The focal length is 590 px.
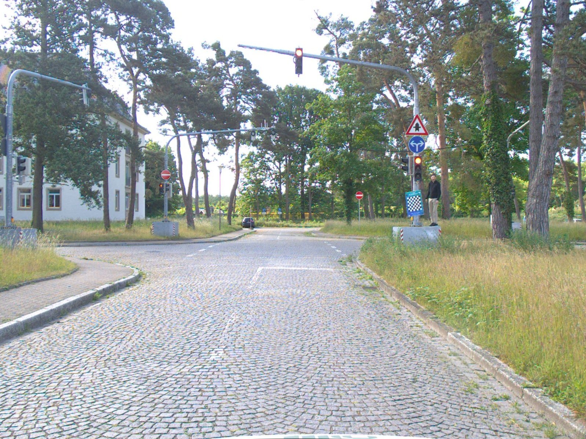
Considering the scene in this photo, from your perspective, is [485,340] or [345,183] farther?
[345,183]

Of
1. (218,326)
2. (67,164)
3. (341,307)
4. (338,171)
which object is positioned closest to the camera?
(218,326)

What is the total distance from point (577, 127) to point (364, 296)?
7342 centimetres

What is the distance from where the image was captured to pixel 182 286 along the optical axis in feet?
43.6

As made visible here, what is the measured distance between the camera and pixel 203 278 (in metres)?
14.9

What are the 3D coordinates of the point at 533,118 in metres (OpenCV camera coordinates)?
(8.66, -3.47, 21.20)

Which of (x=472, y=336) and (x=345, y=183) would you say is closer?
(x=472, y=336)

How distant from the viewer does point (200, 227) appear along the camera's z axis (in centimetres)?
4522

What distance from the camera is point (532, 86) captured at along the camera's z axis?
2136cm

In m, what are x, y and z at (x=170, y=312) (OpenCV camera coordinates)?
(-1.98, 1.43, 9.61)

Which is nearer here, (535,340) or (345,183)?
(535,340)

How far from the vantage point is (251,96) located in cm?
6855

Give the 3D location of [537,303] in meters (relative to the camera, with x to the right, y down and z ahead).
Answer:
(2.80, 0.92, 6.76)

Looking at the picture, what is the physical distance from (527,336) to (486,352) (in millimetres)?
530

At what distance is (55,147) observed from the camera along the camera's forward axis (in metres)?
35.0

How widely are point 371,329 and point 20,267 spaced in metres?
9.25

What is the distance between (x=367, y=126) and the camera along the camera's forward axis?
169ft

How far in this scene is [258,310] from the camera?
9.61 meters

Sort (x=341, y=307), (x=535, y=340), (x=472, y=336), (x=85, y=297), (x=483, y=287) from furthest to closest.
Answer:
(x=85, y=297) > (x=341, y=307) > (x=483, y=287) > (x=472, y=336) > (x=535, y=340)

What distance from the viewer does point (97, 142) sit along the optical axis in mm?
36220

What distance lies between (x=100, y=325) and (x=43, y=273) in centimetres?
597

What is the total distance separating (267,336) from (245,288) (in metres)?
4.88

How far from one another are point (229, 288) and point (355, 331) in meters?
4.86
